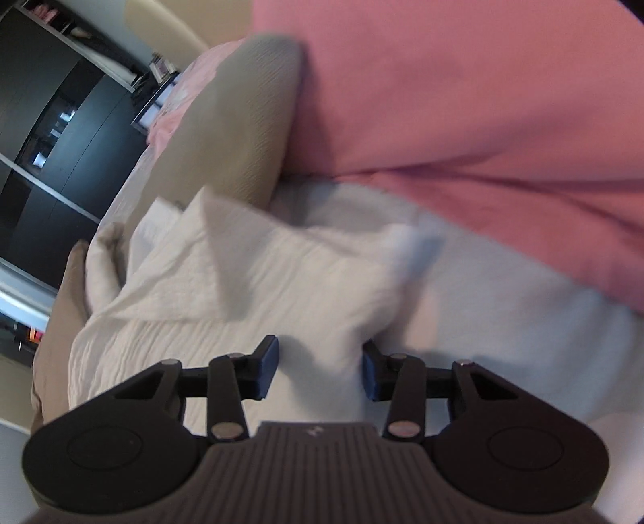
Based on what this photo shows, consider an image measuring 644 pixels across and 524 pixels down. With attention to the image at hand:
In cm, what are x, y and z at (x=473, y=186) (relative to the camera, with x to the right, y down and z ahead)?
(8.5, -4.4, 14.4)

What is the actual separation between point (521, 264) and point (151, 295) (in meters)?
0.193

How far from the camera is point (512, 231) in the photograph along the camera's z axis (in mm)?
127

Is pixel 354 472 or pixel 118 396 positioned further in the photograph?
pixel 118 396

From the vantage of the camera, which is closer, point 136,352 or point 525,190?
point 525,190

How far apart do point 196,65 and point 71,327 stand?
0.853m

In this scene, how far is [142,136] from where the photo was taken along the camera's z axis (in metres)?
1.719

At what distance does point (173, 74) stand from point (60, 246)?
1584 millimetres

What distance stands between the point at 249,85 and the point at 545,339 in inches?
9.00

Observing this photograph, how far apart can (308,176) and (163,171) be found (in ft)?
0.493

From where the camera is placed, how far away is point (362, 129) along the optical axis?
0.178 m

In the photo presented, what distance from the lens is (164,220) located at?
7.01 inches

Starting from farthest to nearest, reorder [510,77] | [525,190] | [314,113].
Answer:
[314,113] → [525,190] → [510,77]

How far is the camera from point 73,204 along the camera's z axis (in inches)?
63.64

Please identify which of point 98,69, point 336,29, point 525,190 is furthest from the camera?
point 98,69

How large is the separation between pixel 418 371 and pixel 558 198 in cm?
10.9

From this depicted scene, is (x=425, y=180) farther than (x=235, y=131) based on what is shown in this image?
No

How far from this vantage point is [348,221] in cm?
19.4

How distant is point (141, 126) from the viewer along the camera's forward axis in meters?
1.143

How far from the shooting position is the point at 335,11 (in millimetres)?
145

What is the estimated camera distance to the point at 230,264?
140 mm

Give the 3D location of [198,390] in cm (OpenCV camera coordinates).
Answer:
(-3.6, 3.7, 8.1)

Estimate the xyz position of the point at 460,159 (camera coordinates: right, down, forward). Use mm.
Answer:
(76, -58, 140)
